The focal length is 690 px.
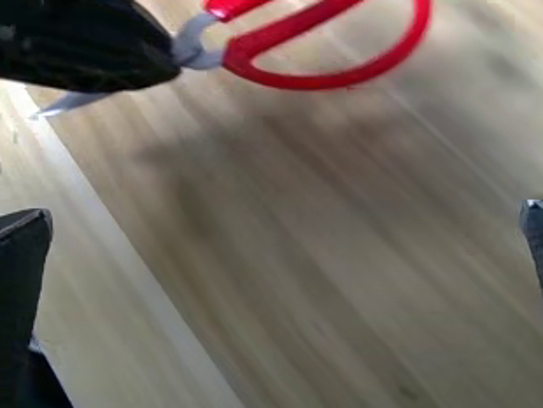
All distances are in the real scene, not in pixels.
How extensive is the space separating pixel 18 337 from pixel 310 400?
0.623ft

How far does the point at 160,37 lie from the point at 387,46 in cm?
11.6

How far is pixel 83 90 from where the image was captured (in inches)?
11.11

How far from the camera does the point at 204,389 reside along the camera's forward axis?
26.9 cm

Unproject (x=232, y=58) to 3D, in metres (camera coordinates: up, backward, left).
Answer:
(0.064, -0.299, 0.018)

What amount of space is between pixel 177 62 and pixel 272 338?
0.405ft

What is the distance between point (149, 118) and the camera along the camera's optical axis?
0.330 metres

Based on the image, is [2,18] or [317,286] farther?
[317,286]

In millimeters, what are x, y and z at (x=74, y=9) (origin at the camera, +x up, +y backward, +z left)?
(68, -235, 69)

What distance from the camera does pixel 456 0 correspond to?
0.340 meters

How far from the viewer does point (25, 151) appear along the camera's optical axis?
0.328 m

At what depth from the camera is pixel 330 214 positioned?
0.297 m

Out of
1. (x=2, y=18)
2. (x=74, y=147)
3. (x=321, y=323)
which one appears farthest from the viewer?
(x=74, y=147)

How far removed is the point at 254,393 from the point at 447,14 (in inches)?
7.91

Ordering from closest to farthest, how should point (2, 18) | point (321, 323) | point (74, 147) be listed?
point (2, 18) < point (321, 323) < point (74, 147)

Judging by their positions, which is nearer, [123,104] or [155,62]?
[155,62]

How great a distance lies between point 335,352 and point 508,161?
11.1cm

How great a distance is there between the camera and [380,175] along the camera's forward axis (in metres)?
0.303

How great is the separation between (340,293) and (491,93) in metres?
0.117

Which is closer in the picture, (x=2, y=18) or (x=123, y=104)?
(x=2, y=18)

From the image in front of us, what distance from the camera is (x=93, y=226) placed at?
0.306 meters

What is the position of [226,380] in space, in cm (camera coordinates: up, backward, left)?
(-6.8, -27.0, 1.8)

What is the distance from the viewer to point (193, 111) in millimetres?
329
